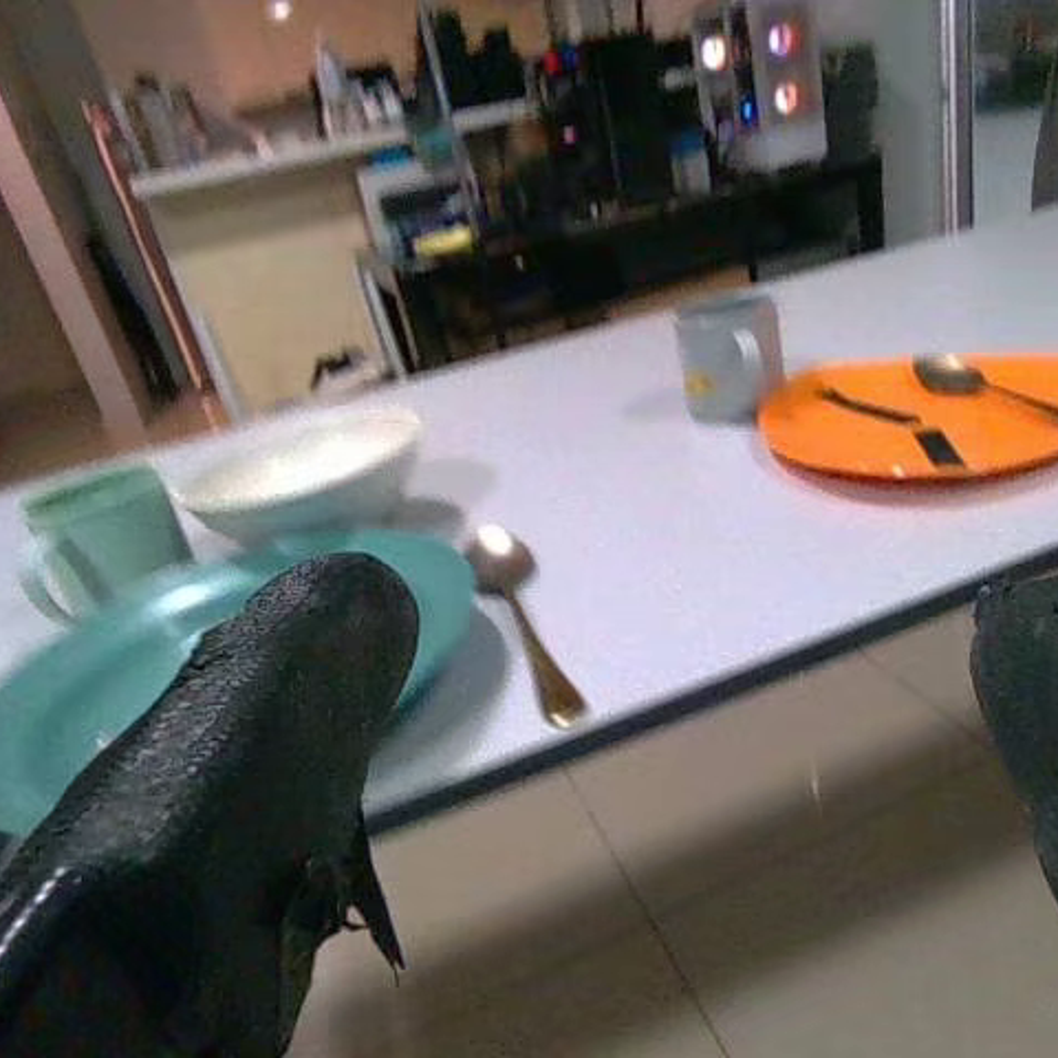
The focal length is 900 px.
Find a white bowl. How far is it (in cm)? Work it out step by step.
Location: (353, 494)
Endpoints: (189, 510), (412, 458)
Size in the image = sqrt((412 - 189)**2 + (510 - 458)**2) = 229 px
True size ~ 12.7 cm
Depth = focal length * true size / size in the image = 900 * 12.7 / 229 = 49.9 cm
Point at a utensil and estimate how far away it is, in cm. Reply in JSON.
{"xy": [501, 560], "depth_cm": 47.9}
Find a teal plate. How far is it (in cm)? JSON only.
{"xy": [84, 688], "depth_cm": 41.7}
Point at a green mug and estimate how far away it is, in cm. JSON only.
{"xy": [104, 530], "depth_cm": 49.2}
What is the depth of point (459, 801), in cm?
33.9
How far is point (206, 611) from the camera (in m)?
0.470
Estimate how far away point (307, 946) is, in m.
0.074
